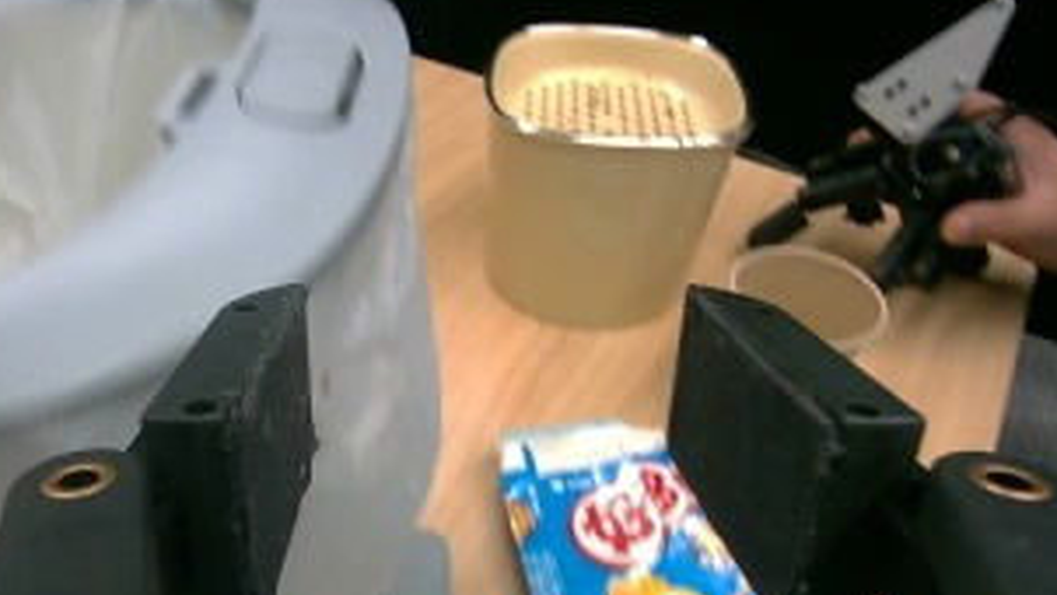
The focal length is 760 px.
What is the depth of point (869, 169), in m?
0.47
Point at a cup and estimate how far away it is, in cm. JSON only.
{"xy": [617, 99], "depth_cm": 46.1}
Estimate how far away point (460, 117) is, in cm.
65.3
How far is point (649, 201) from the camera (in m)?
0.40
